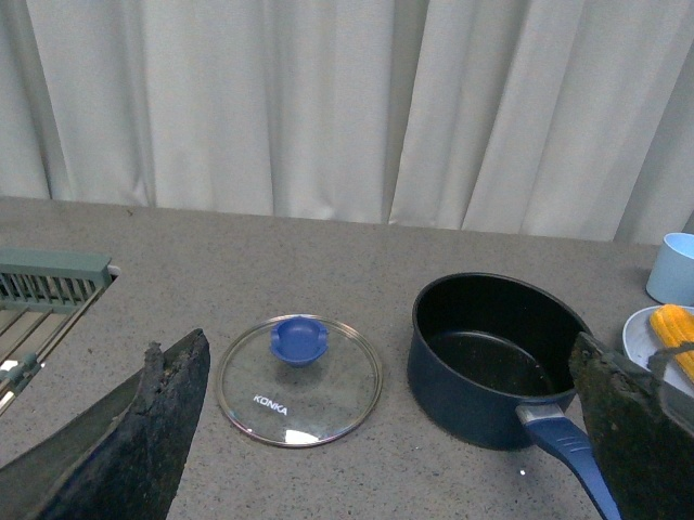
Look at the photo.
depth check: point [325, 360] vs point [171, 392], which is farther
Answer in a sentence.
In terms of distance to the camera, between point [325, 360] and point [171, 392] the larger belongs to point [325, 360].
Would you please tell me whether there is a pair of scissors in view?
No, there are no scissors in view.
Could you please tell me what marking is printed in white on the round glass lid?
The word "KONKA" is printed on the glass lid.
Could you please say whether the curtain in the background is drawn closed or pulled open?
The curtain is drawn closed across the background.
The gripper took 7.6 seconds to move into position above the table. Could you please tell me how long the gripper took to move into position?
7.6 seconds
Which is at less depth: point [460, 419] or point [455, 287]? Answer in a sentence.
Comparing how far point [460, 419] and point [455, 287] are from the camera, the nearer is point [460, 419].
At what distance from the camera does point [78, 330] appear, in inches? Tell me briefly.
Along the camera's viewing axis, point [78, 330] is 19.2 inches out.
By how much does the camera's distance to point [153, 232] exceed its distance to the pot at pixel [488, 358], in inches? Answer in a sentence.
How much farther point [153, 232] is than the pot at pixel [488, 358] from the camera: 7.6 inches.
